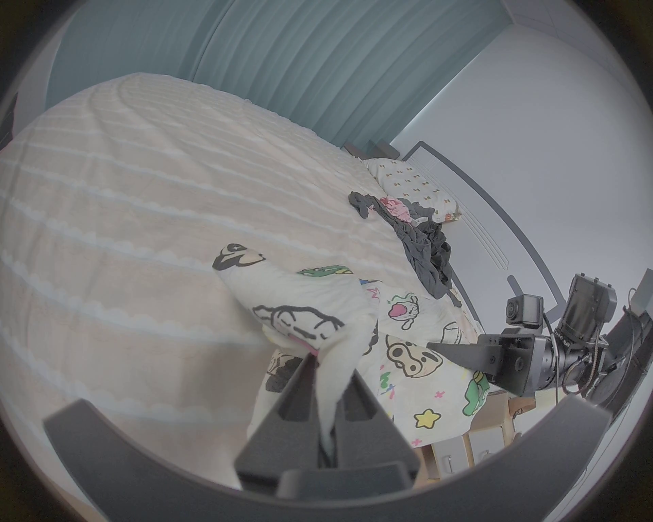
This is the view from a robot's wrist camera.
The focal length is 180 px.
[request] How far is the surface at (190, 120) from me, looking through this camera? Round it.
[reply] 33 cm
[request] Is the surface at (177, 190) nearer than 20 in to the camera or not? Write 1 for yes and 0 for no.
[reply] 1
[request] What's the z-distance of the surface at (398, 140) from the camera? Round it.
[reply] 139 cm
